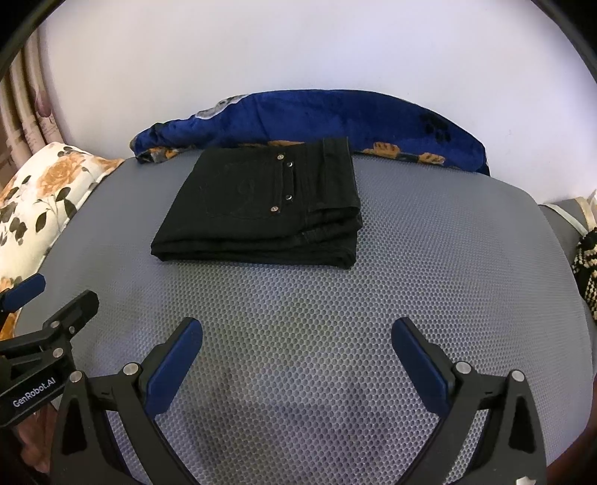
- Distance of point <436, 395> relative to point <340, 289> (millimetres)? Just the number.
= 172
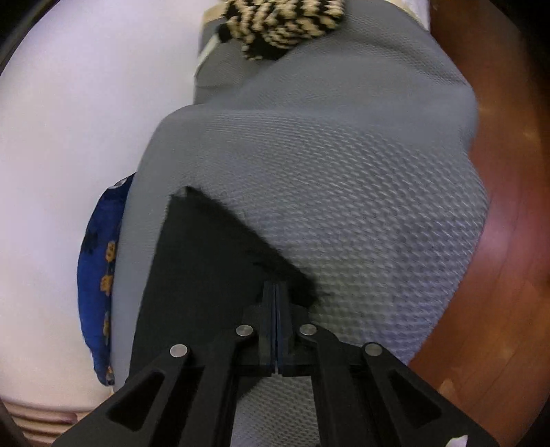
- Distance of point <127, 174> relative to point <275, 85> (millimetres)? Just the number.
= 429
